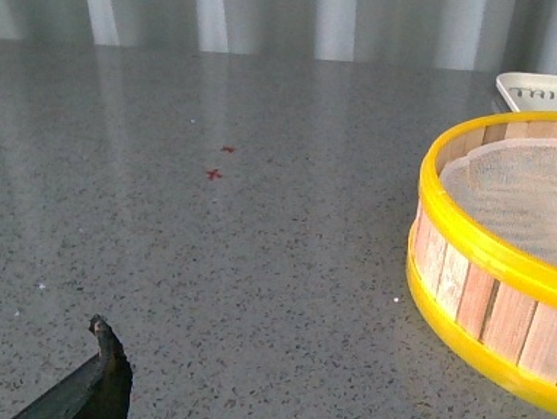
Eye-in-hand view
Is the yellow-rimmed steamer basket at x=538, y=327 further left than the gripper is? no
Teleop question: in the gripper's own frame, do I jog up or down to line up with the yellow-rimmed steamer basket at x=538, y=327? down
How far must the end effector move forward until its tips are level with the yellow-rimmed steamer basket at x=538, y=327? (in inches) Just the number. 4.4
